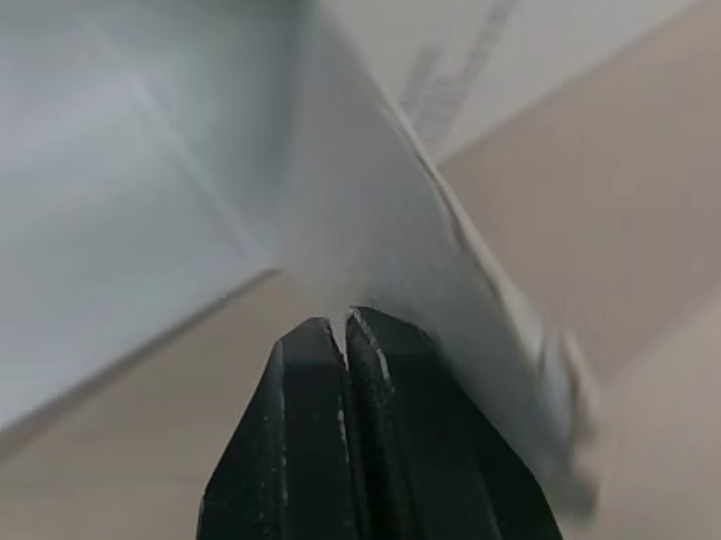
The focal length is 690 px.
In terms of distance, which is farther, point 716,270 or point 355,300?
point 716,270

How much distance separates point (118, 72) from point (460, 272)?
10.4 cm

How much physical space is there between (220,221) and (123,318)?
0.090 ft

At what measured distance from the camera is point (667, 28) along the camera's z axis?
0.594 feet

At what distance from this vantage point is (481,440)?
0.07 m

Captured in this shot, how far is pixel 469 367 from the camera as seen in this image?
0.08m

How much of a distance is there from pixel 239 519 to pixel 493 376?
0.03 meters

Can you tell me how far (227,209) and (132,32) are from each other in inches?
1.95

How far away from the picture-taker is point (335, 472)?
6.4cm

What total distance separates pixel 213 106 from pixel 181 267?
38mm

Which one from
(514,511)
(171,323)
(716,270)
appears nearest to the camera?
(514,511)

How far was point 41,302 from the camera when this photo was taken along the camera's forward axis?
12.8 cm

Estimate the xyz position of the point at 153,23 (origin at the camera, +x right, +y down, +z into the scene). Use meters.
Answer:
(-0.047, -0.056, 0.155)

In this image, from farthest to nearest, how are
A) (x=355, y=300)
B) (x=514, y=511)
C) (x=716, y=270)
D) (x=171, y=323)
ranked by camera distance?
(x=716, y=270) > (x=171, y=323) > (x=355, y=300) > (x=514, y=511)

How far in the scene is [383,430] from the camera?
6.8cm

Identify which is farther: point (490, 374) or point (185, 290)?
point (185, 290)

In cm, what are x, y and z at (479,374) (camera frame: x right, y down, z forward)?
(1.3, 1.2, 7.9)

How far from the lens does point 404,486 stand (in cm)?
6.1

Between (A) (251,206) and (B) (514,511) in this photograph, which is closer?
(B) (514,511)

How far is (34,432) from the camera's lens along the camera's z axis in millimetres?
120

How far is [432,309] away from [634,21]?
12.4 centimetres

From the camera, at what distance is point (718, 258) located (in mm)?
160

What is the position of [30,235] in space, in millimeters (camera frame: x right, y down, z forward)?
(-66, -7, 133)
